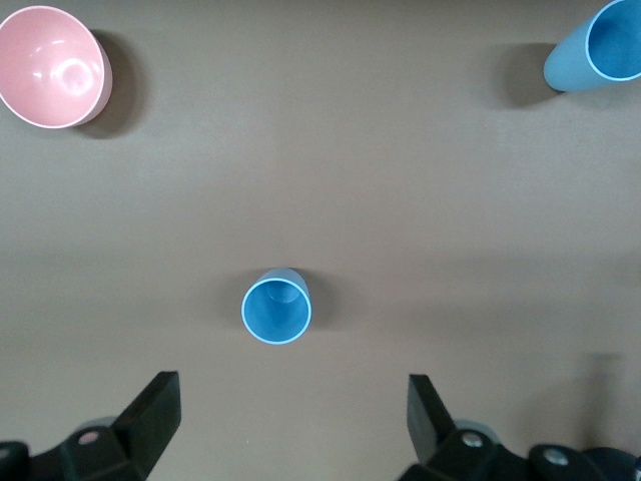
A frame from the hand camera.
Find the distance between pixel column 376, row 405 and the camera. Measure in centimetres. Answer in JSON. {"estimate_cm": 56.9}
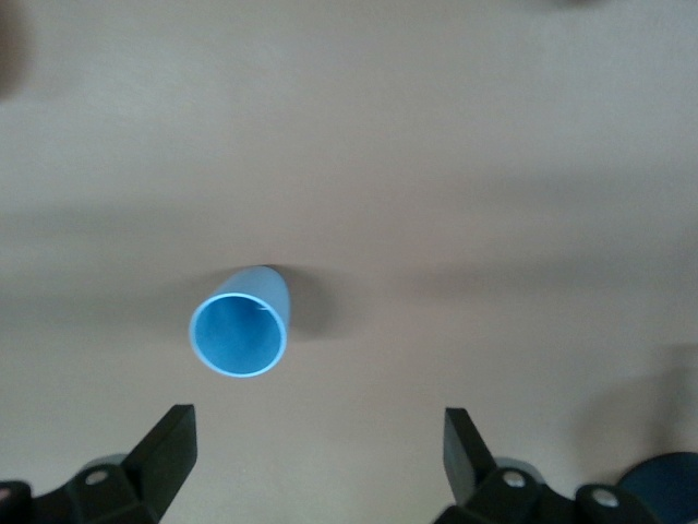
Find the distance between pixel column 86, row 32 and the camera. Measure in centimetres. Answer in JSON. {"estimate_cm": 37.2}
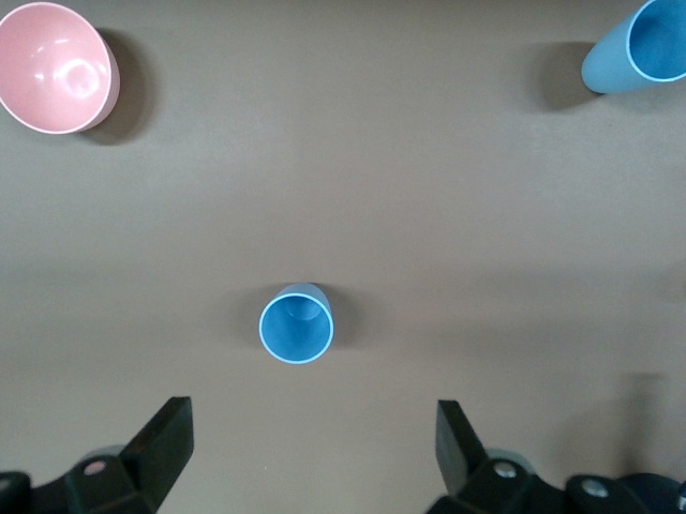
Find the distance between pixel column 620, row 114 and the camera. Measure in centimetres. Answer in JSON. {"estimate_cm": 49.3}
